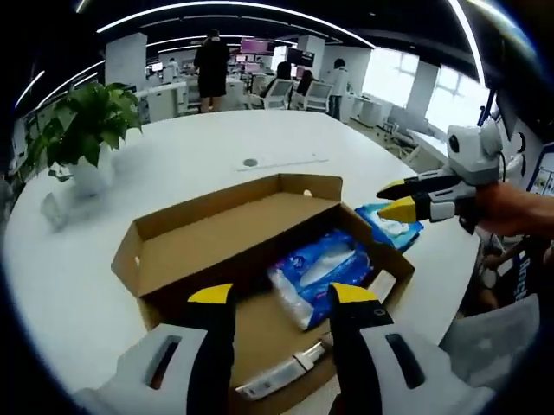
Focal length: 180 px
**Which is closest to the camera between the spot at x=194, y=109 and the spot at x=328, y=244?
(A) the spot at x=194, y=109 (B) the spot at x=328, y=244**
(B) the spot at x=328, y=244

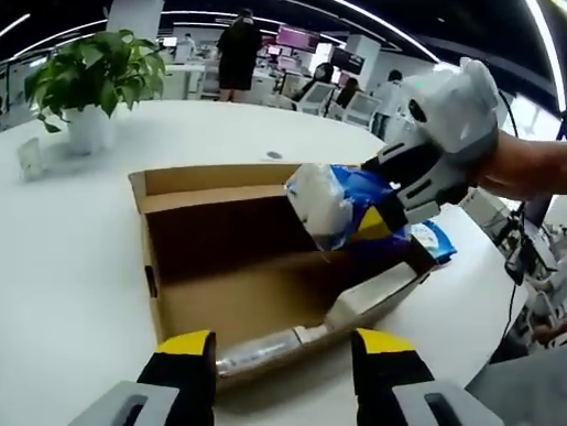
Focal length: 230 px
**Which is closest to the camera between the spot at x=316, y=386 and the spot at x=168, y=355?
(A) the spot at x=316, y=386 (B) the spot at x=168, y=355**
(B) the spot at x=168, y=355

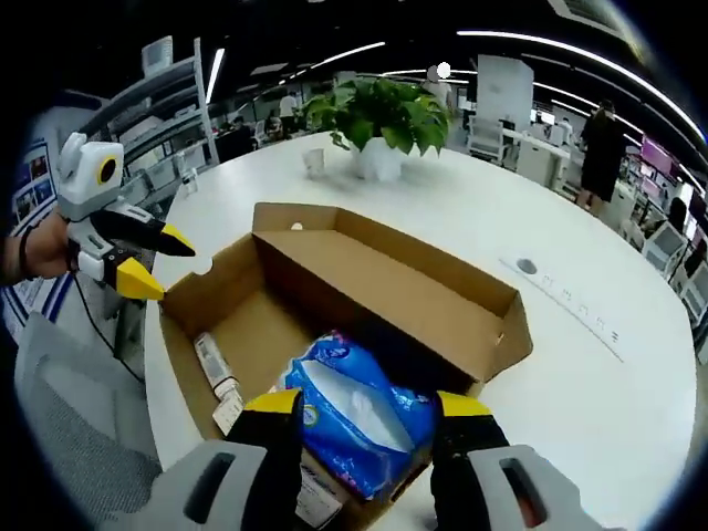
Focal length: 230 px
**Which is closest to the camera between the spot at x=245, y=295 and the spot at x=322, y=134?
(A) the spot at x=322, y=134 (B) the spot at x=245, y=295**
(B) the spot at x=245, y=295

